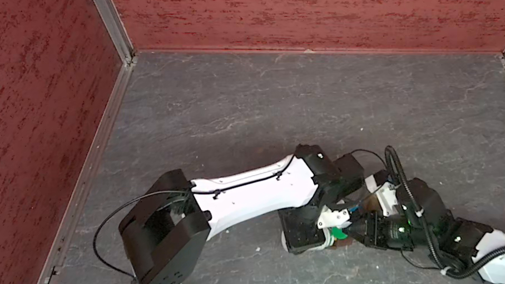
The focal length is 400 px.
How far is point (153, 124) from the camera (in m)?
1.080
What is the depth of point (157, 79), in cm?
118.0
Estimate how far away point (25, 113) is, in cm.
82.5
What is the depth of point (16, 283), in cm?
80.7
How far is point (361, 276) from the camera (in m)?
0.835
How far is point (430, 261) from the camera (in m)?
0.856
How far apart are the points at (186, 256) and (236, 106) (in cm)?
66.4
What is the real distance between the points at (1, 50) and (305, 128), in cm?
67.6
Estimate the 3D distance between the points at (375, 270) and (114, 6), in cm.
97.6
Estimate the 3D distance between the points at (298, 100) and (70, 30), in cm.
59.9
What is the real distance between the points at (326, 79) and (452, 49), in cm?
42.9
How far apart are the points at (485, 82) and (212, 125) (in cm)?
79.4
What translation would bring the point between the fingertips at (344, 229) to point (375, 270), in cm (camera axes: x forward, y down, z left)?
2.1, 9.5, -6.7
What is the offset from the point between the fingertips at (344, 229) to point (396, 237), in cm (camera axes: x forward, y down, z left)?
-9.9, -2.0, -8.3
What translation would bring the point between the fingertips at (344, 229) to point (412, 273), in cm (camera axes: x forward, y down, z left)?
1.8, 9.9, -14.4
